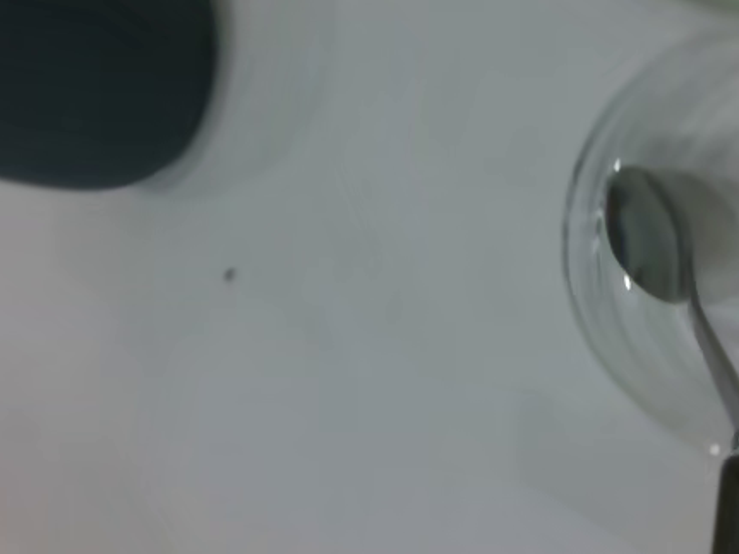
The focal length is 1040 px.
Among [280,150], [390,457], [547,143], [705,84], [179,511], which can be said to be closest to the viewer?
[705,84]

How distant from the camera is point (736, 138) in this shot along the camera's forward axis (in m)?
0.205

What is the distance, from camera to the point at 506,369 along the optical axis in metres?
0.247

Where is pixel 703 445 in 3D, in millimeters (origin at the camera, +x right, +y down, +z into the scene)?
(67, 34, 209)

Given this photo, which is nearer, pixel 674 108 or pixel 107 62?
pixel 674 108

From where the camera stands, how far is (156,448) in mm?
357

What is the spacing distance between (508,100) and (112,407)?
0.658 ft

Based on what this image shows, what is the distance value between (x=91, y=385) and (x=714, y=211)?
25.3cm

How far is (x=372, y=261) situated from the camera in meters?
0.281

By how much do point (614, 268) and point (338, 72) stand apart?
10.7 centimetres

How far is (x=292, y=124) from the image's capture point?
306 millimetres

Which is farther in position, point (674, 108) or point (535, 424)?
point (535, 424)

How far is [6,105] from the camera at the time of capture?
0.951 ft

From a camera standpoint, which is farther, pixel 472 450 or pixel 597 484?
pixel 472 450

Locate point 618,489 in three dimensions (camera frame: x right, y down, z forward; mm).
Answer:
(54, 46, 225)

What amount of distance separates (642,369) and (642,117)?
54mm

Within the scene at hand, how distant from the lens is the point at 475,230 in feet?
0.835

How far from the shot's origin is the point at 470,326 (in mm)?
255

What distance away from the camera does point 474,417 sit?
0.836 feet

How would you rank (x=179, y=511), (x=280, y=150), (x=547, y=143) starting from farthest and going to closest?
(x=179, y=511) > (x=280, y=150) > (x=547, y=143)

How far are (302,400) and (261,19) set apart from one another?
0.115 metres

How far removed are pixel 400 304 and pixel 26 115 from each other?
0.386 feet

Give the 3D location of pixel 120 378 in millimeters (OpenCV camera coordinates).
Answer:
(-87, 35, 373)
